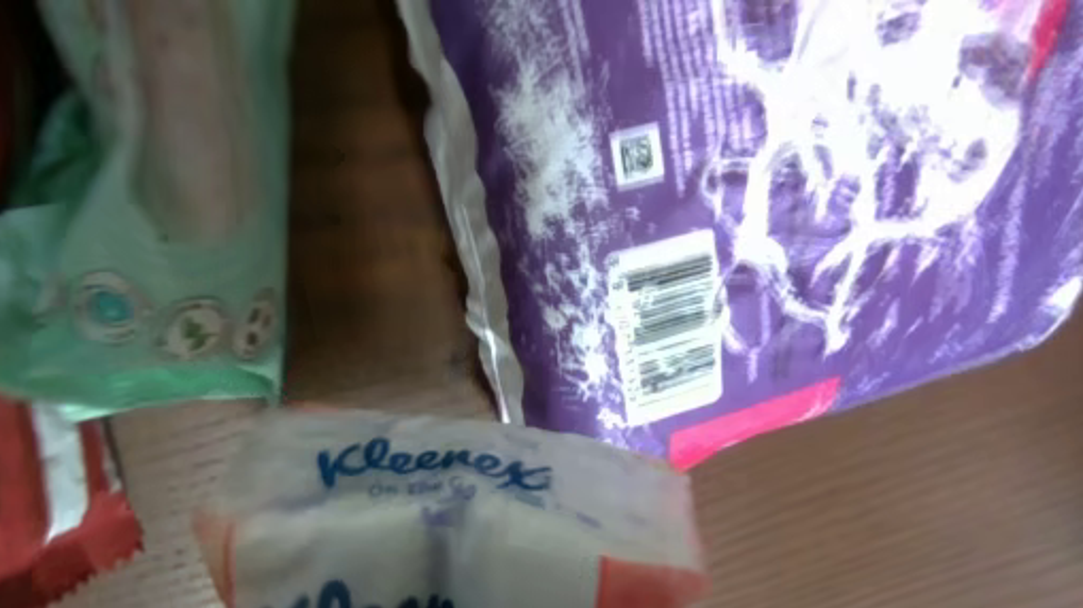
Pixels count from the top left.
Judging by eye, the white barcode label near [664, 273] is 11.6cm from the camera.
Side to side, the width of the white barcode label near [664, 273] is about 1.9cm.
The depth of the purple package is 11.2cm.
